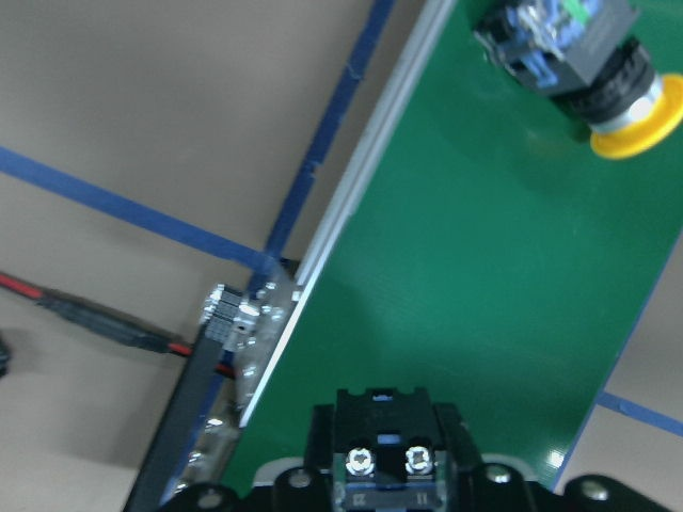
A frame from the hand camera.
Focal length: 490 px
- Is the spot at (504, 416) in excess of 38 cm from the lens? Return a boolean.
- false
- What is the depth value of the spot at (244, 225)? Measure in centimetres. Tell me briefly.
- The distance from the camera to the spot at (244, 225) is 24.4 cm.
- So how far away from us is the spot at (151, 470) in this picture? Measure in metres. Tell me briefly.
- In camera coordinates, the spot at (151, 470) has a depth of 0.190 m.
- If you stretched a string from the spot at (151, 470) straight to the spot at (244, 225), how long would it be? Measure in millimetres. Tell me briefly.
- The distance separating the spot at (151, 470) and the spot at (244, 225) is roughly 115 mm.
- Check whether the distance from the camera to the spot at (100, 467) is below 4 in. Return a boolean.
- false
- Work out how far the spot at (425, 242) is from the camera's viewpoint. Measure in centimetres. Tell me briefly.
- The spot at (425, 242) has a depth from the camera of 19.3 cm.
